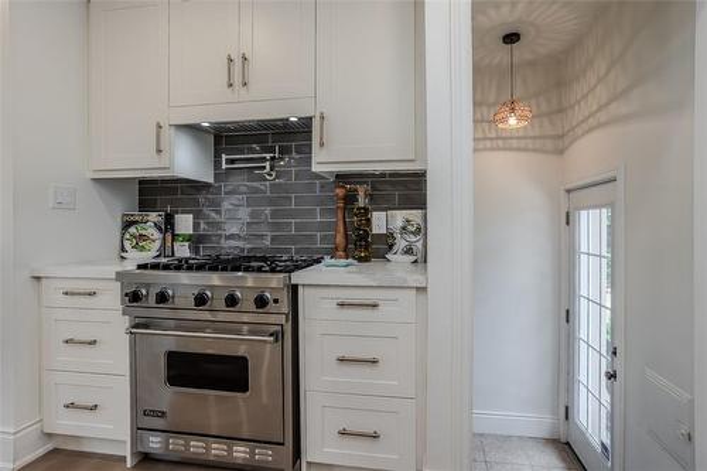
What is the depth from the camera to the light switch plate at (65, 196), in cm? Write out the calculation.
Edges: (50, 197), (76, 197)
Physical size across the view: about 14.0 cm
Size in the image = 76 - 50 = 26 px
Focal length: about 410 px
Depth = focal length * physical size / size in the image = 410 * 14.0 / 26 = 220.8 cm
